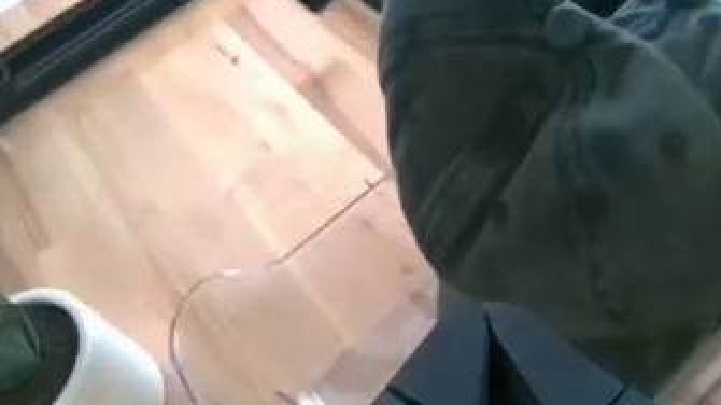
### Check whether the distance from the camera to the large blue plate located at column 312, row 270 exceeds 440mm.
I can't spot any large blue plate.

